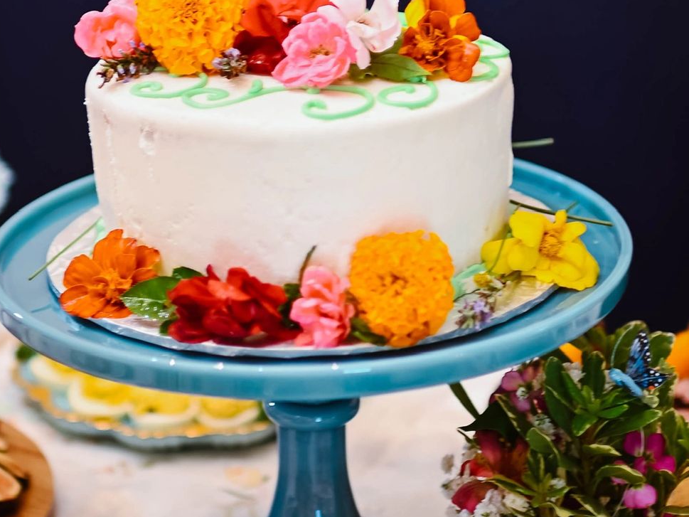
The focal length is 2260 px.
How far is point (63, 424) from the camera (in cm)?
128.2
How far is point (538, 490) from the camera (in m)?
1.000
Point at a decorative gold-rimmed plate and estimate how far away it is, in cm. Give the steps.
Location: (124, 419)
Edge pixels: (16, 383), (265, 441)
Span in the image = √((265 - 16)² + (441 - 383)²) = 256 px
True span ≈ 14.3 cm
Depth = focal length × true span / span in the image = 2260 × 14.3 / 256 = 126.2 cm
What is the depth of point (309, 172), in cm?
101.7
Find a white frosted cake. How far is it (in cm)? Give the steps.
Location: (293, 160)
Edge pixels: (94, 147), (509, 172)
Span in the image = √((509 - 94)² + (172 - 147)²) = 416 px
True span ≈ 19.2 cm
Depth = focal length × true span / span in the image = 2260 × 19.2 / 416 = 104.3 cm
